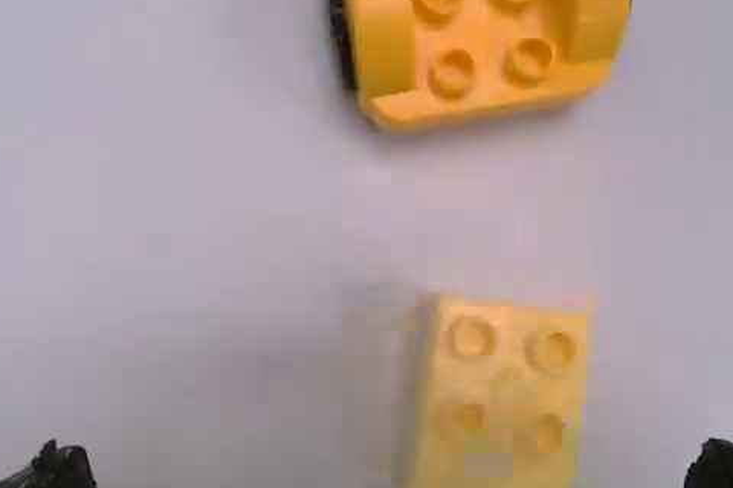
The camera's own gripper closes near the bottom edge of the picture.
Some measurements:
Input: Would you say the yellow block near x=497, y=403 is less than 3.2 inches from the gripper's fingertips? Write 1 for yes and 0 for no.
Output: 1
